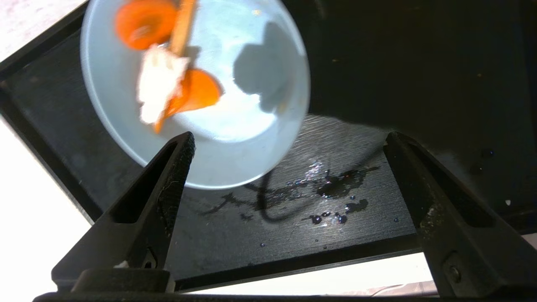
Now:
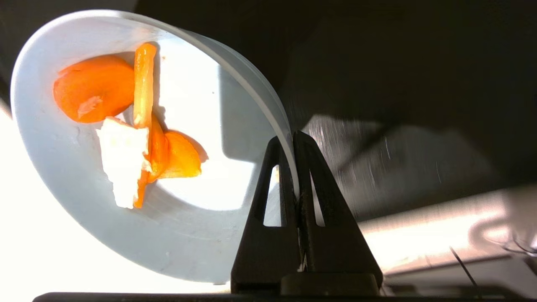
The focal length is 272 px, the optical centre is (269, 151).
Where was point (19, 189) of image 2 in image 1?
[20, 209]
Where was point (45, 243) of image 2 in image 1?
[39, 260]
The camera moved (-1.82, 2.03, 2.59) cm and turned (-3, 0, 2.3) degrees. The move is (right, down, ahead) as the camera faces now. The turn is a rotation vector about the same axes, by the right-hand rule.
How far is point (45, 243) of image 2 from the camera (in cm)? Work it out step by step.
Same point in image 1: (39, 260)
Lens distortion: small
Corrected for the turn = (39, 260) rotated by (3, 0, -2.3) degrees = (48, 253)
Parallax in y = 253 - 243 = 10 px
Pixels from centre = 253 - 151 = 102 px
Depth = (focal length * move down - pixels from centre * move ahead) / parallax = (272 * 2.03 - 102 * 2.59) / 10 = (552.16 - 264.18) / 10 = 287.98 / 10 = 28.8 cm
